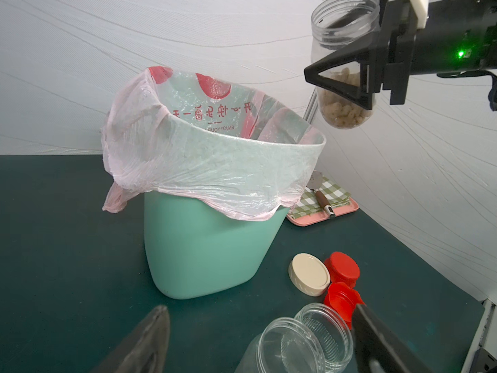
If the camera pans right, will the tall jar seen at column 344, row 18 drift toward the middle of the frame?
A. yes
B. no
A
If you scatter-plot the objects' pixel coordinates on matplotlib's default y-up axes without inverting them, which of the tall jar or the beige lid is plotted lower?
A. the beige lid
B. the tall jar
B
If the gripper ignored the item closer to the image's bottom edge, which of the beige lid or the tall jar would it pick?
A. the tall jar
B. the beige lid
A
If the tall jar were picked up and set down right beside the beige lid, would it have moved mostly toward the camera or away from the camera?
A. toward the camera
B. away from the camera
B
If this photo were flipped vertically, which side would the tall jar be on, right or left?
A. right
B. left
A
